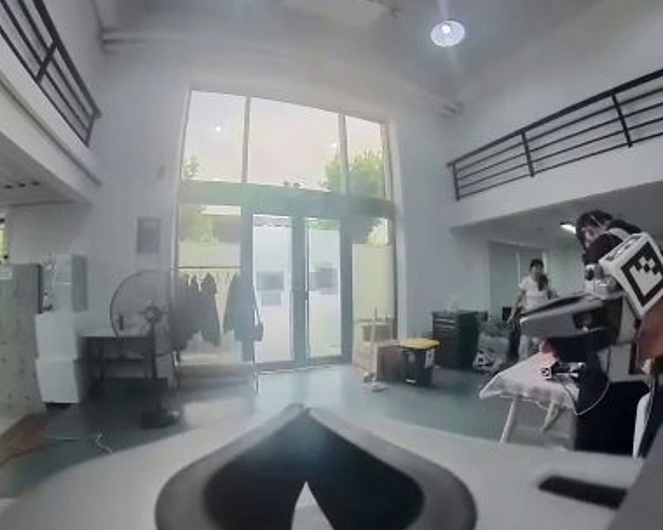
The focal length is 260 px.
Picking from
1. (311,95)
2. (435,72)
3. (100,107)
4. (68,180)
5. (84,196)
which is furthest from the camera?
(435,72)

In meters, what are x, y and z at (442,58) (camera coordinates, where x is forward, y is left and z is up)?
(4.372, -2.268, 4.092)

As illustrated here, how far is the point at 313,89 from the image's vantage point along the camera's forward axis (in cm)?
409.8

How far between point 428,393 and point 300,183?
11.562 ft

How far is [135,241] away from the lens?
9.036 ft

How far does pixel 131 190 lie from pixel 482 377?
538.0 centimetres

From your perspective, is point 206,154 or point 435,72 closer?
point 206,154

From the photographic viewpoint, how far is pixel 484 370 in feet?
11.598

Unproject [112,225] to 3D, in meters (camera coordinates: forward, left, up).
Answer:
(2.635, 2.712, 0.534)

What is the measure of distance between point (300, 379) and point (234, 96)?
4.530m

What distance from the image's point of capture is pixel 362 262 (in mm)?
4481

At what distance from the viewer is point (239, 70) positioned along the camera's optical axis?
357.8 cm

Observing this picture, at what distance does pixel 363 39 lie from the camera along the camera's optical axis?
3916mm

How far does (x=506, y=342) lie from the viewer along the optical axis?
13.516 feet

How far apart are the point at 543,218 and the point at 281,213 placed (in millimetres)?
4825

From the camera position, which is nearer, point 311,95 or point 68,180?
point 68,180

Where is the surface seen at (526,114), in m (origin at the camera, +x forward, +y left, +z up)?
(3.613, -3.269, 2.518)

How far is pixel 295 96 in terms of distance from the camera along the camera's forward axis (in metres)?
4.140

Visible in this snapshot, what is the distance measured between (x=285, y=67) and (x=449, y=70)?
3.369 meters

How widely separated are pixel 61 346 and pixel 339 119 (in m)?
5.394

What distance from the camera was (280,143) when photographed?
4.028m

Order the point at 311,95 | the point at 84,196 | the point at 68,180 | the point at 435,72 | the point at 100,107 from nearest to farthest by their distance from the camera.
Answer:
the point at 68,180
the point at 84,196
the point at 100,107
the point at 311,95
the point at 435,72
